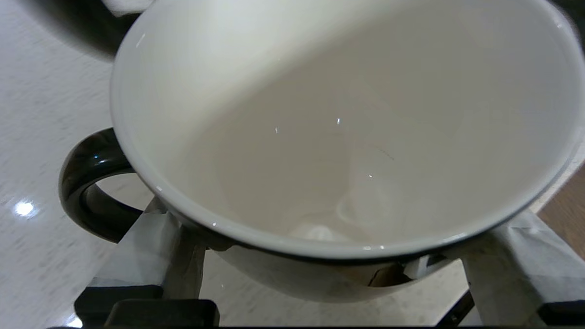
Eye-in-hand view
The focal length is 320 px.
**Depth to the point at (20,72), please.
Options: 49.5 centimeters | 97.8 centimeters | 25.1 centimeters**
25.1 centimeters

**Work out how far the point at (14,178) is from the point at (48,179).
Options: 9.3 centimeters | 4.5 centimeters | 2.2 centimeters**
2.2 centimeters

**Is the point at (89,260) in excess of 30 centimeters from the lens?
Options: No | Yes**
No

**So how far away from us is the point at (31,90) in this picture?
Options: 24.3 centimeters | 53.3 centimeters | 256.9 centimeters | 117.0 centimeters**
24.3 centimeters

